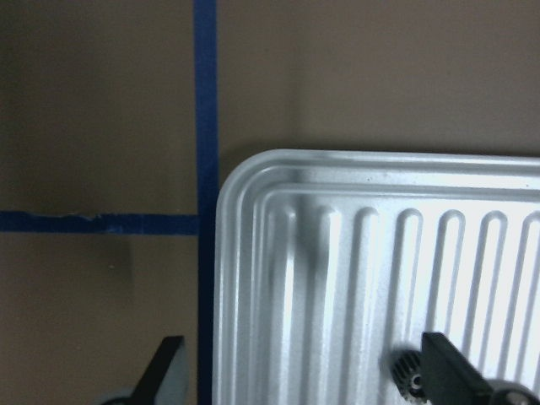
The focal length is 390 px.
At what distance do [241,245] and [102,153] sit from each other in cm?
7.7

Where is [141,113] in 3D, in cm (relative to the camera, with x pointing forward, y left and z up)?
(17.8, 5.9, 4.0)

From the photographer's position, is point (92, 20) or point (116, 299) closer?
point (92, 20)

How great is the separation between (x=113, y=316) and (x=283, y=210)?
100 mm

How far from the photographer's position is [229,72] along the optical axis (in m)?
0.176

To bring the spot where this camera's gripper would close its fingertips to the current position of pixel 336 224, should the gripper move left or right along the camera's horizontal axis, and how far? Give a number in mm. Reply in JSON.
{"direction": "right", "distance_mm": 19}

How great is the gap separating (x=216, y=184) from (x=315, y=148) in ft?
0.162

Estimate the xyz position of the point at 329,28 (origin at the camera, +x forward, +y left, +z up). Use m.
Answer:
(0.174, -0.026, 0.077)

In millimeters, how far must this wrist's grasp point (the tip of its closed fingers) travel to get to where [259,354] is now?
47

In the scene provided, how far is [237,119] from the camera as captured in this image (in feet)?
0.591

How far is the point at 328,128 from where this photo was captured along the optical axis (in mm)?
182

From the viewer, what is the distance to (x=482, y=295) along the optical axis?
0.198 m

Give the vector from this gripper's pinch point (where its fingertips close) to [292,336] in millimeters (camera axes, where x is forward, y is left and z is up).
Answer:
(38, 1, -10)

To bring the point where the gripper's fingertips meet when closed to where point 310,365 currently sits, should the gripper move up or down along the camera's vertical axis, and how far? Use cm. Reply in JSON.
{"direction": "down", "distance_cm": 2.6}

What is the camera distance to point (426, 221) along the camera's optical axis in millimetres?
190

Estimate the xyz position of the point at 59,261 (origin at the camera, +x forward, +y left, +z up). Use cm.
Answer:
(18.9, 10.3, -2.8)

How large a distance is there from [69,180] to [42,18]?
7.2 centimetres

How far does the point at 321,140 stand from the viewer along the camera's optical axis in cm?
18.3

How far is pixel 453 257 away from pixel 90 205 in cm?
17.7

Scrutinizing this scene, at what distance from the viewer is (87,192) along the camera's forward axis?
0.184 meters

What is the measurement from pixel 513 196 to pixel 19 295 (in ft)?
0.805

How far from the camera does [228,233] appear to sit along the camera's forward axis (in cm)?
18.0

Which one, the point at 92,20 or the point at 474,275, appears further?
the point at 474,275

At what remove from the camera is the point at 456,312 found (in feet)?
0.653
